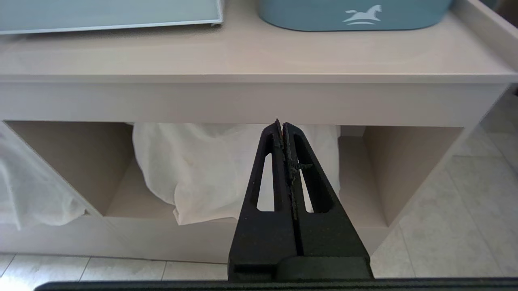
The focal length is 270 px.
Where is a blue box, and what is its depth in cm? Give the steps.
Location: (308, 15)
Endpoints: (260, 15), (444, 15)
Size in pixels = 444 - 260 = 184 px
True size ≈ 30.0 cm
Depth = focal length * true size / size in pixels = 270 * 30.0 / 184 = 44.0 cm
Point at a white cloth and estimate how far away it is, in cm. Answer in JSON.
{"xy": [195, 157], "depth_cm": 65.5}
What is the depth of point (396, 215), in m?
0.663
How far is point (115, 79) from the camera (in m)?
0.373
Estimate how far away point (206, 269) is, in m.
1.018
